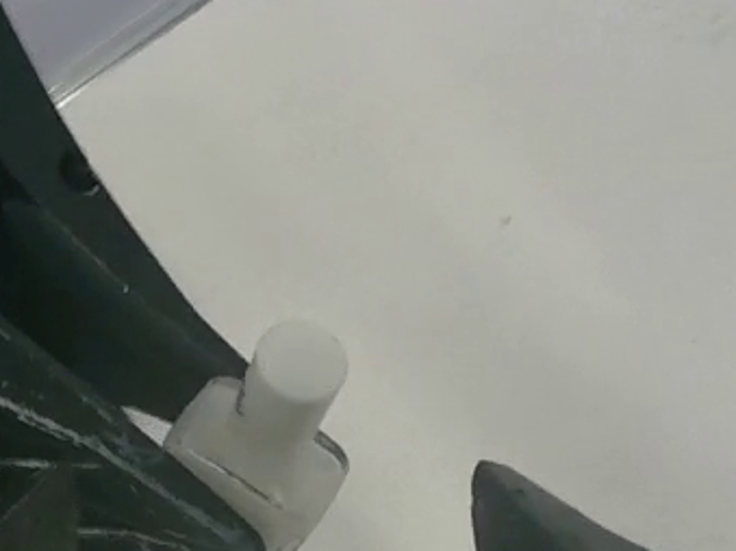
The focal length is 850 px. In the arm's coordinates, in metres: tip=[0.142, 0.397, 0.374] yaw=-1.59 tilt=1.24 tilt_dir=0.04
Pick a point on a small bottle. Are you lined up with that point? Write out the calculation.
Small bottle: pixel (248, 437)
Spot straight below the gripper: (289, 497)
Error right in the picture ≈ -0.006 m
Error up in the picture ≈ 0.011 m
Picture right, in the arm's axes = (cos(yaw), sin(yaw)) = (cos(-1.59), sin(-1.59)) = (-0.019, -1.000)
Picture up, in the arm's axes = (-sin(yaw), cos(yaw)) = (1.000, -0.019)
Move = error right × picture right + error up × picture up = -0.006 × (-0.019, -1.000) + 0.011 × (1.000, -0.019) = (0.011, 0.006) m
Goal = tip + move = (0.142, 0.397) + (0.011, 0.006) = (0.153, 0.403) m
Length of the move = √(0.011² + 0.006²) = 0.013 m
Lined up (within 0.02 m)? 0.013 < 0.02, so yes
